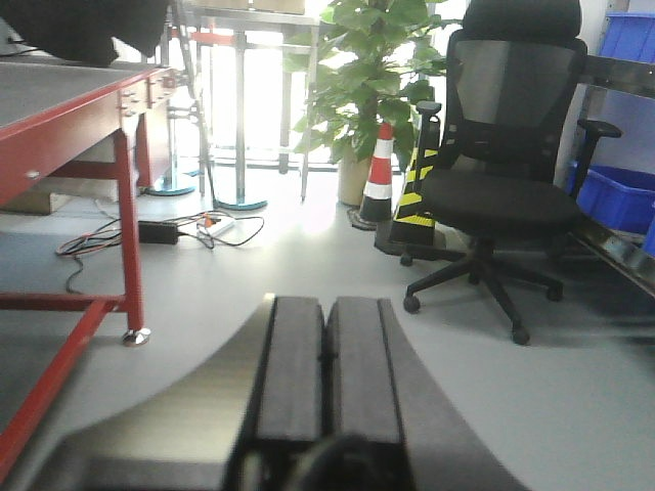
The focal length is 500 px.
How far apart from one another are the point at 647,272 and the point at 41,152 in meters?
1.599

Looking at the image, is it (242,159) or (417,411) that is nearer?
(417,411)

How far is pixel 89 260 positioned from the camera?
2.031 meters

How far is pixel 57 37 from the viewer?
60.11 inches

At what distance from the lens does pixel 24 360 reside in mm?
1445

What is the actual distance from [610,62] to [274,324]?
1.936m

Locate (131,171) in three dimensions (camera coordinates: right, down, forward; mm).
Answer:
(-511, -136, 1393)

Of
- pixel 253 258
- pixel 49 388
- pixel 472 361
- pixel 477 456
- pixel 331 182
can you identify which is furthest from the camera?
pixel 331 182

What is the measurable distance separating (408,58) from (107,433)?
273.2 centimetres

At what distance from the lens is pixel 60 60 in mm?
1634

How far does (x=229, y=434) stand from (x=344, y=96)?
7.901 ft

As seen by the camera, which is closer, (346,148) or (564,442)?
(564,442)

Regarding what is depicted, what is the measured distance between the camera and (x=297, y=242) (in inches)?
89.97

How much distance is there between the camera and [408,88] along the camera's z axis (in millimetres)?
2356

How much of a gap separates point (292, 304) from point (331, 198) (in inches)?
108.03

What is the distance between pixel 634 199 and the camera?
1.643 m

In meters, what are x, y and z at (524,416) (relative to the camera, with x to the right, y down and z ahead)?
(0.548, 0.520, 1.342)

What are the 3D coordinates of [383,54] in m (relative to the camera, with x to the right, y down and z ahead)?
(0.311, -0.779, 2.374)

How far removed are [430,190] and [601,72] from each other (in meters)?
0.726

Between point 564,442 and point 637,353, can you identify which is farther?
point 637,353

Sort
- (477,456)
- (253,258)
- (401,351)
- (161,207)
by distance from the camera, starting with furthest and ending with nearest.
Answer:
1. (161,207)
2. (253,258)
3. (401,351)
4. (477,456)

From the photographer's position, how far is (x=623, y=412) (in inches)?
54.11

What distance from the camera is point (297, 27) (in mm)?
2694
